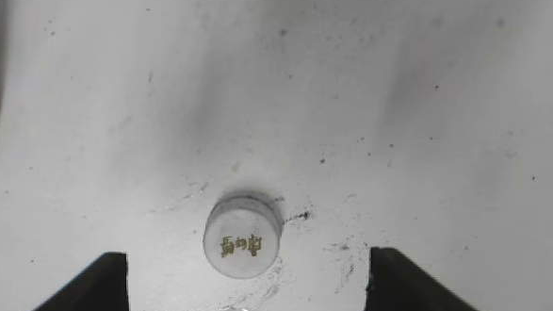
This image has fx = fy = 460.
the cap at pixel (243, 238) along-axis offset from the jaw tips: 1.8 inches.
